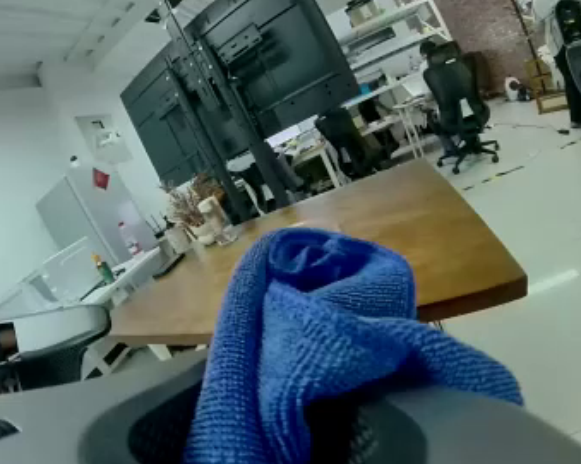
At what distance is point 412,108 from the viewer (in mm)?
2874

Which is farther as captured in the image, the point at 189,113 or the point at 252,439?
the point at 189,113

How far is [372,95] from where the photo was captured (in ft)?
9.920

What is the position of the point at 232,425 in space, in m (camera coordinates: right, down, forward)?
(-0.016, 0.059, 0.066)

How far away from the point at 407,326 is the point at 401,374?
1.7 cm

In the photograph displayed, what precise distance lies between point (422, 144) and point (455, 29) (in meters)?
2.158

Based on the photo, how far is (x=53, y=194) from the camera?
143.2 centimetres

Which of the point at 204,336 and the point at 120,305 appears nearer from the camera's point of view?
the point at 204,336

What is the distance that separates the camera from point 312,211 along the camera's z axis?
0.741m

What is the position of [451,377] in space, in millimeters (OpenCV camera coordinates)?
(54, 48, 73)

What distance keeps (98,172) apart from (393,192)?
2047 millimetres

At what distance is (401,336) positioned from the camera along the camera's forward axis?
81 mm

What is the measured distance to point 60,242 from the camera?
61.64 inches

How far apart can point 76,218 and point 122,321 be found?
140.2 cm

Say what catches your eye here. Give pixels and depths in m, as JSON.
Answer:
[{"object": "blue cloth", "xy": [304, 355], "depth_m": 0.079}]

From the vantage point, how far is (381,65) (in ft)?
10.783

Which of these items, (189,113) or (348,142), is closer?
(189,113)

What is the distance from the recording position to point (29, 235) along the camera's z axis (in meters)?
1.397
